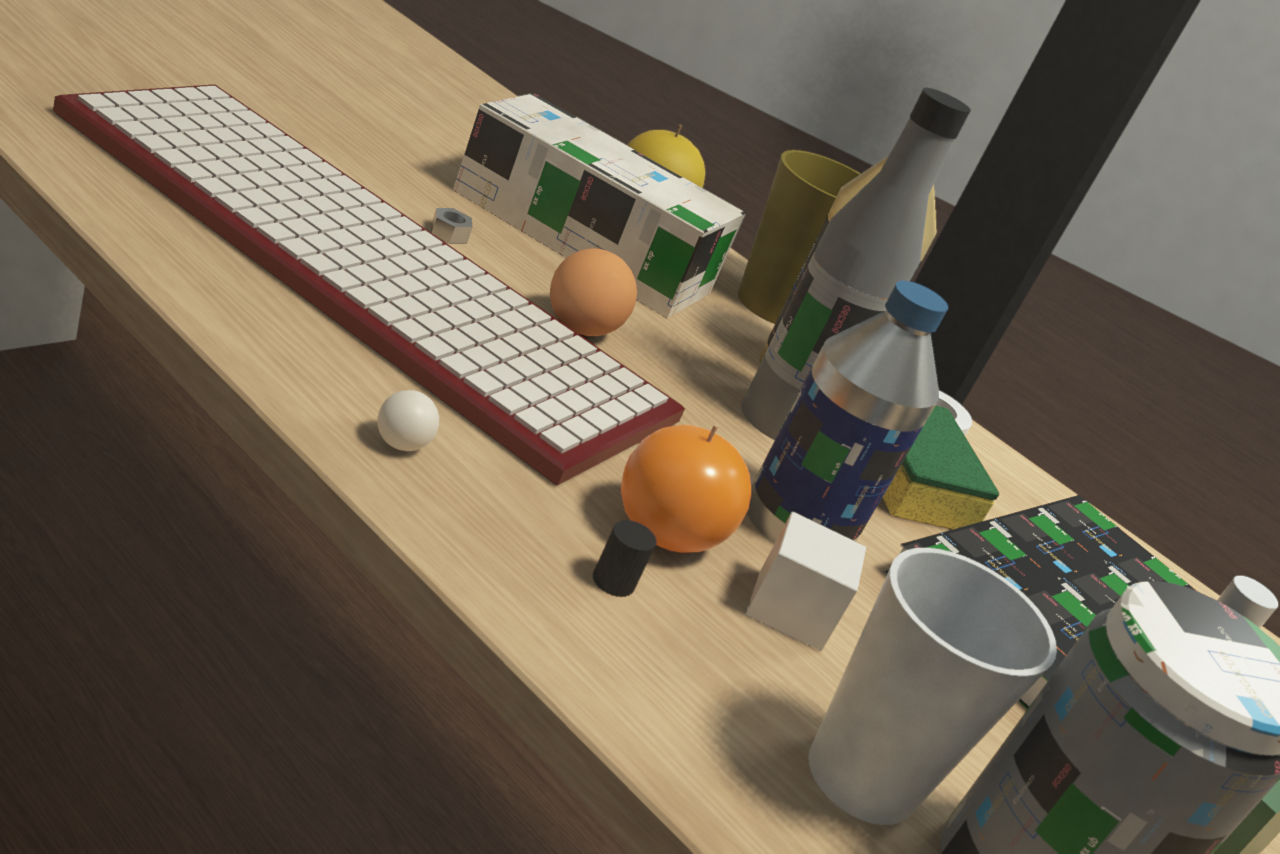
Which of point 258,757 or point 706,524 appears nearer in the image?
point 706,524

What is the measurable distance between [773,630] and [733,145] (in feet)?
10.294

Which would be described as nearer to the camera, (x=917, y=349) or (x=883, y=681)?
(x=883, y=681)

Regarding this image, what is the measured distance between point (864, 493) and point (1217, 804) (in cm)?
26.7

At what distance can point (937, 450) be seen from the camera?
32.39 inches

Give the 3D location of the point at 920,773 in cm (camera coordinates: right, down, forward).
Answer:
(11.9, 14.7, 55.0)

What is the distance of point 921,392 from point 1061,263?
3421 millimetres

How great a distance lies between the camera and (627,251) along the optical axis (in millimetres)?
915

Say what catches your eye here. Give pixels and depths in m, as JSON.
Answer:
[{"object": "cap", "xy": [624, 558], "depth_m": 0.626}, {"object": "cup", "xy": [926, 684], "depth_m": 0.522}]

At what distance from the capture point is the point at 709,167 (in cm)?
342.8

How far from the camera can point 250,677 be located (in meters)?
1.433

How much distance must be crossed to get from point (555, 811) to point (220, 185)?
0.871 meters

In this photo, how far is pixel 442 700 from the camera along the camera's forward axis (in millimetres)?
1510

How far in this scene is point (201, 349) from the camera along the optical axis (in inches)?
26.87

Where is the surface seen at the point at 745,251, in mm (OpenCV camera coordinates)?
(247, -411, 3026)

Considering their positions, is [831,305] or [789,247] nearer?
[831,305]

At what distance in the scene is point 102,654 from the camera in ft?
4.545

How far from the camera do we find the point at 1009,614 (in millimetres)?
568
